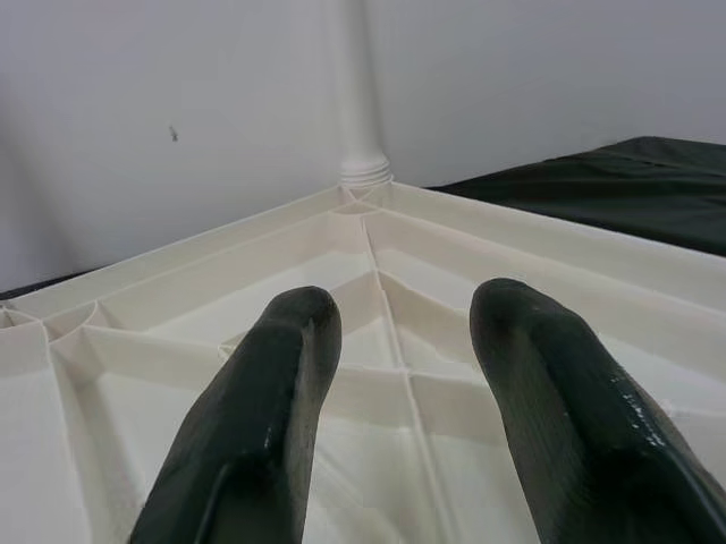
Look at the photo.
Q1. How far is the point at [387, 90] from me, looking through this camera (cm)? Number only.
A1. 48.7

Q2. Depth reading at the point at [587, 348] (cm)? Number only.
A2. 6.7

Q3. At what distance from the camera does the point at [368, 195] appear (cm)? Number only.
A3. 47.6

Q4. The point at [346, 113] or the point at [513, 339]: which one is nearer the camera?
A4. point at [513, 339]

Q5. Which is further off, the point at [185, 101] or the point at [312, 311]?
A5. point at [185, 101]

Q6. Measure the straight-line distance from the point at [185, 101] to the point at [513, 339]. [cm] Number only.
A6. 42.6

